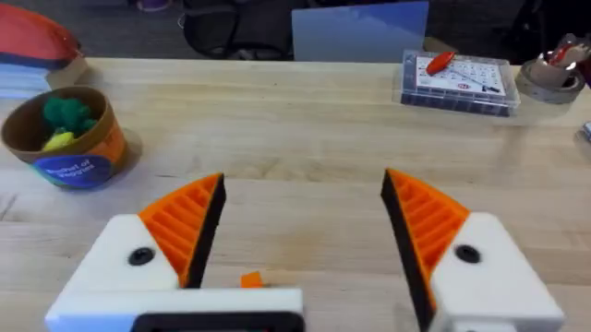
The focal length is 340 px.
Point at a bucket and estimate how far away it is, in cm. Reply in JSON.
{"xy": [77, 166], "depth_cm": 45.9}
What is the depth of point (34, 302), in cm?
39.8
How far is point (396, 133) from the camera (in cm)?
56.9
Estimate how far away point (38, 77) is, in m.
0.617
